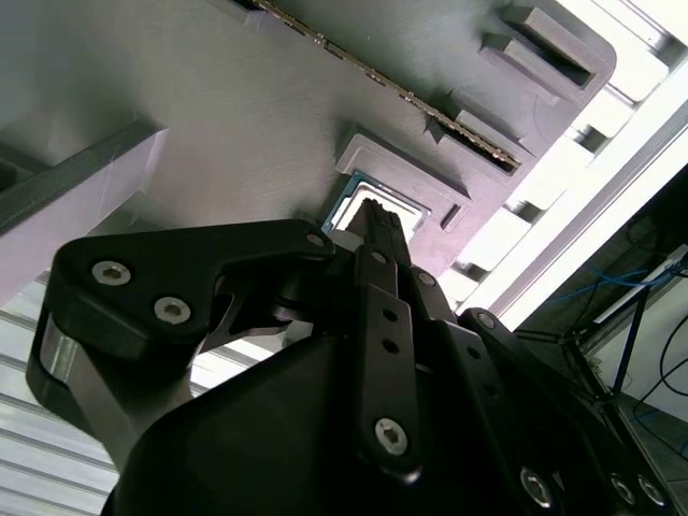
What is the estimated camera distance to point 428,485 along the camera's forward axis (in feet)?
0.22

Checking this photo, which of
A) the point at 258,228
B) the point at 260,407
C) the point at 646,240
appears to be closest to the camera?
the point at 260,407

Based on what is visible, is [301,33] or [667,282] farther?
[667,282]

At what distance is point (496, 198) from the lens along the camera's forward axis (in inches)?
7.42

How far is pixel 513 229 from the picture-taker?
0.669ft

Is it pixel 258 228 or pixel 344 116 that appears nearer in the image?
pixel 258 228

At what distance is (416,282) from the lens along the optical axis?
123 millimetres

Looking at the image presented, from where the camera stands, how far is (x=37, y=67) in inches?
6.58

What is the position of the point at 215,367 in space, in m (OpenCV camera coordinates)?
(-0.078, 0.069, 0.261)

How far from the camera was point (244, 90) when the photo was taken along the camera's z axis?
168 mm

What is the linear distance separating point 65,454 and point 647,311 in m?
1.29

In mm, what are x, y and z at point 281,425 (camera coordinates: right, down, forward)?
(-10, 27, 67)

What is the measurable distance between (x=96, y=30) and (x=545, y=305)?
1.34 meters

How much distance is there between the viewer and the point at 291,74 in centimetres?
16.4

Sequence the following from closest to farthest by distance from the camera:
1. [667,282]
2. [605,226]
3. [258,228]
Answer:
1. [258,228]
2. [605,226]
3. [667,282]

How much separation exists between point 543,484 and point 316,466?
36mm

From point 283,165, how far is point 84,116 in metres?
0.09

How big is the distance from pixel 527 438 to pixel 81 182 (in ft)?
0.45

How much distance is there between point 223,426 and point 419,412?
0.03 m

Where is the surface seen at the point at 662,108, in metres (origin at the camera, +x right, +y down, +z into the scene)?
(0.131, -0.061, 0.173)

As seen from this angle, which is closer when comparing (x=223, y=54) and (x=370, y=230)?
(x=370, y=230)

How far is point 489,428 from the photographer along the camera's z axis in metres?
0.07

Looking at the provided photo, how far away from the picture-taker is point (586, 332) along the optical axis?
1.21 meters
